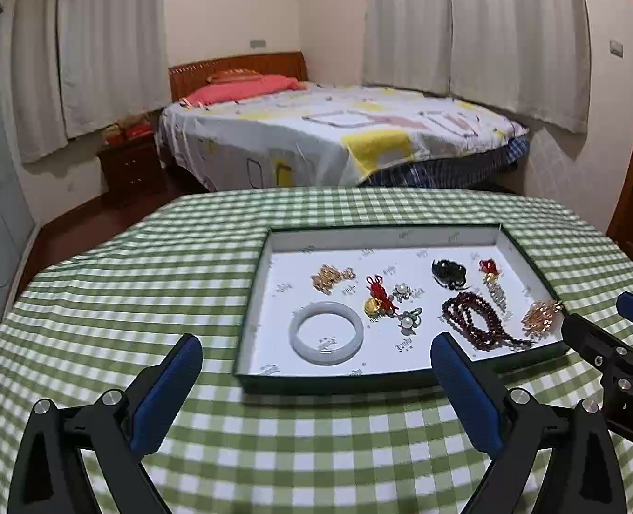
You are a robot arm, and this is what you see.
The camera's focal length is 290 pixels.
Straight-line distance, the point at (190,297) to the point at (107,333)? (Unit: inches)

~4.7 in.

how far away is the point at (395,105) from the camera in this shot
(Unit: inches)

~44.9 in.

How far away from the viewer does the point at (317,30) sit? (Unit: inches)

~84.2 in.

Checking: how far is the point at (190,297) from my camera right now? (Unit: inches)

~12.5 in.

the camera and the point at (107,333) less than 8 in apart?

No.

